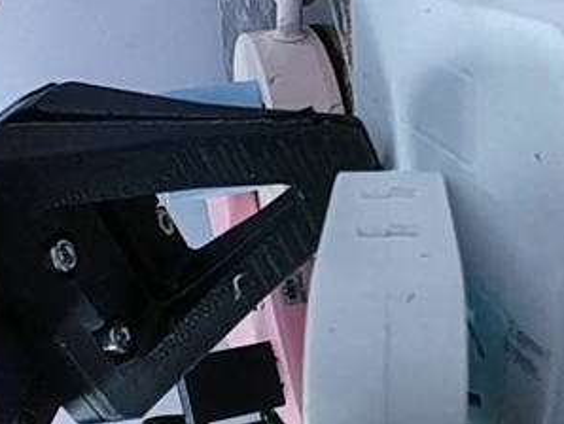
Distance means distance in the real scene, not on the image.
The point at <260, 12> and the point at <103, 388> are 29 cm apart.
The distance between the lens and the point at <16, 260> is 12 cm.
Along the camera's viewing axis, the point at <260, 12> is 37 cm out.
